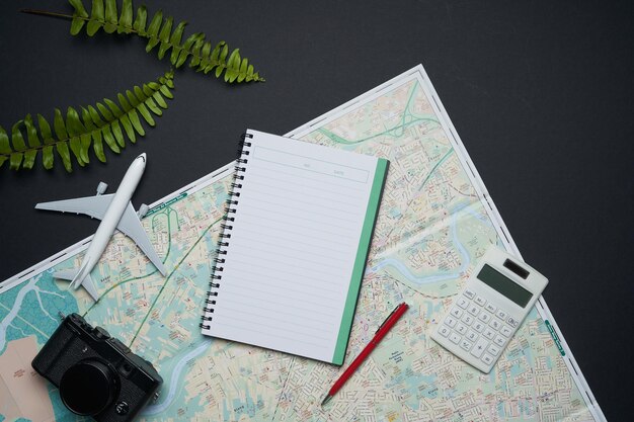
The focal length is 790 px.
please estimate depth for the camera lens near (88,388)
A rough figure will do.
29 in
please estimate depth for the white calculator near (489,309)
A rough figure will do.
31 in
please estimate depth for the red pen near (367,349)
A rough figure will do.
31 in
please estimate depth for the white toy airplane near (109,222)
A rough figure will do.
31 in
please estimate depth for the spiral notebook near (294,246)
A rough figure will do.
31 in
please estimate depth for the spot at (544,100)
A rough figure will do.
32 in
